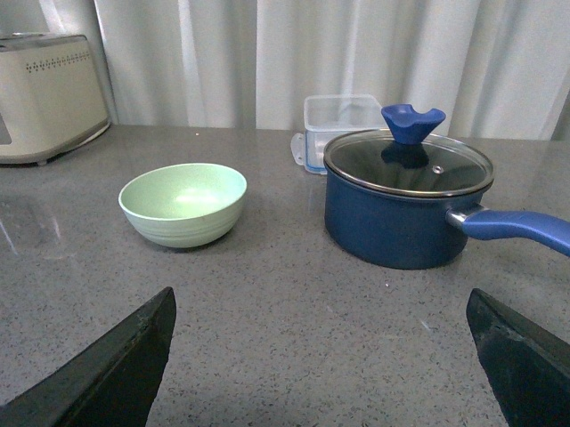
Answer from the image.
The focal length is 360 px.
(1) I'd like the distance from the camera to the spot at pixel (x=124, y=83).
Solution: roughly 72 cm
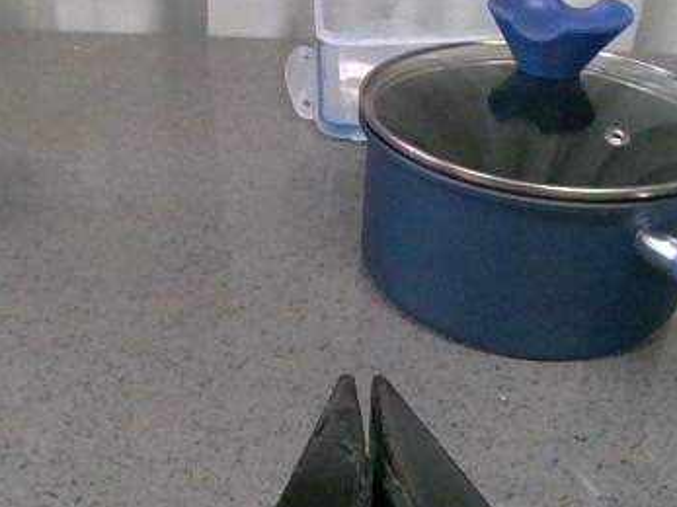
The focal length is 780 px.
(2) I'd like the distance from the camera to the spot at pixel (x=295, y=102).
Solution: roughly 57 cm
